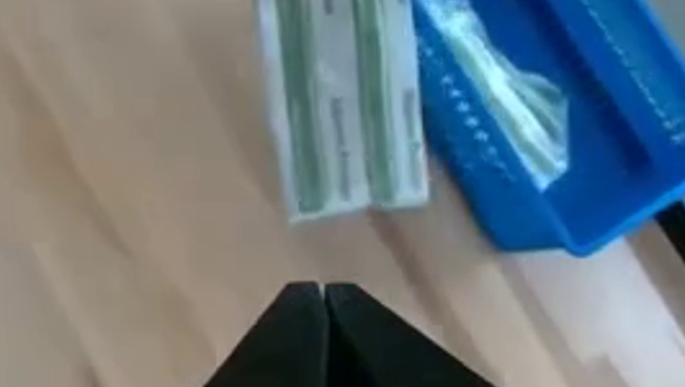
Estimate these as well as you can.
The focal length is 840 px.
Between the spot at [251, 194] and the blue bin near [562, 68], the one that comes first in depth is the spot at [251, 194].
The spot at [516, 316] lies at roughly 0.380 m from the camera.
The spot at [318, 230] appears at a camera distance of 0.358 m.
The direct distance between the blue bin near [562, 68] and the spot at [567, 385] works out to 0.155 m.
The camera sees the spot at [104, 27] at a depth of 0.353 m.
